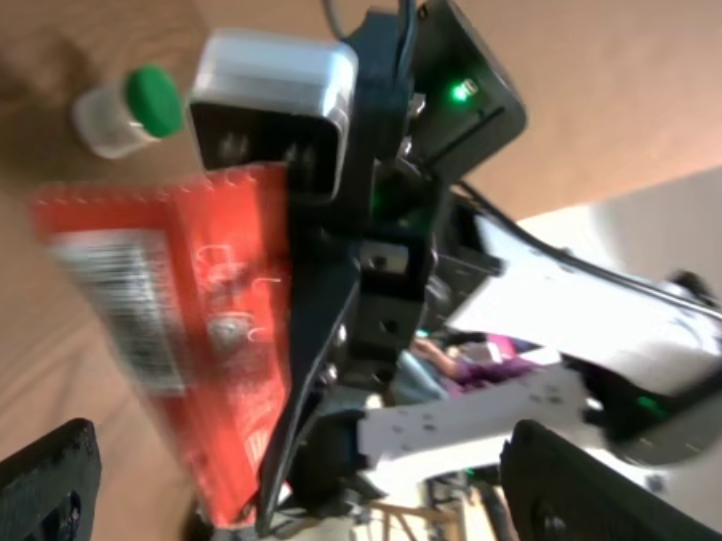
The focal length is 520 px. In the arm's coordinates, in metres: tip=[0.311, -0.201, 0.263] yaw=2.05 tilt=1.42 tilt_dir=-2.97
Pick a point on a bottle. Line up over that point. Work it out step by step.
Bottle: at (127, 114)
Spot straight below the gripper: (196, 468)
Error right in the image ≈ 0.065 m (as if seen from straight overhead; perspective puts the point's pixel left of the landing spot)
Error up in the image ≈ 0.385 m
Image right, in the arm's axes = (cos(yaw), sin(yaw)) = (cos(2.05), sin(2.05)) = (-0.461, 0.887)
Image up, in the arm's axes = (-sin(yaw), cos(yaw)) = (-0.887, -0.461)
Move = error right * image right + error up * image up = 0.065 * (-0.461, 0.887) + 0.385 * (-0.887, -0.461) = (-0.371, -0.120) m
New position = tip + move = (0.311, -0.201) + (-0.371, -0.120) = (-0.060, -0.321) m
Length of the move = sqrt((-0.371)^2 + (-0.120)^2) = 0.390 m
Lined up before the move (within 0.02 m)? 0.390 >= 0.02, so no
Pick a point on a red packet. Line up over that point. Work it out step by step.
Red packet: at (173, 253)
Spot straight below the gripper: (196, 468)
Error right in the image ≈ -0.041 m
Error up in the image ≈ 0.011 m
Image right, in the arm's axes = (cos(yaw), sin(yaw)) = (cos(2.05), sin(2.05)) = (-0.461, 0.887)
Image up, in the arm's axes = (-sin(yaw), cos(yaw)) = (-0.887, -0.461)
Move = error right * image right + error up * image up = -0.041 * (-0.461, 0.887) + 0.011 * (-0.887, -0.461) = (0.009, -0.041) m
New position = tip + move = (0.311, -0.201) + (0.009, -0.041) = (0.320, -0.242) m
Length of the move = sqrt(0.009^2 + (-0.041)^2) = 0.042 m
Lined up before the move (within 0.02 m)? 0.042 >= 0.02, so no
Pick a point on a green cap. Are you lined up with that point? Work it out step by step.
Green cap: at (149, 90)
Spot straight below the gripper: (196, 468)
Error right in the image ≈ 0.061 m (as if seen from straight overhead; perspective puts the point's pixel left of the landing spot)
Error up in the image ≈ 0.403 m
Image right, in the arm's axes = (cos(yaw), sin(yaw)) = (cos(2.05), sin(2.05)) = (-0.461, 0.887)
Image up, in the arm's axes = (-sin(yaw), cos(yaw)) = (-0.887, -0.461)
Move = error right * image right + error up * image up = 0.061 * (-0.461, 0.887) + 0.403 * (-0.887, -0.461) = (-0.386, -0.132) m
New position = tip + move = (0.311, -0.201) + (-0.386, -0.132) = (-0.075, -0.333) m
Length of the move = sqrt((-0.386)^2 + (-0.132)^2) = 0.408 m
Lined up (within 0.02 m)? 0.408 >= 0.02, so no
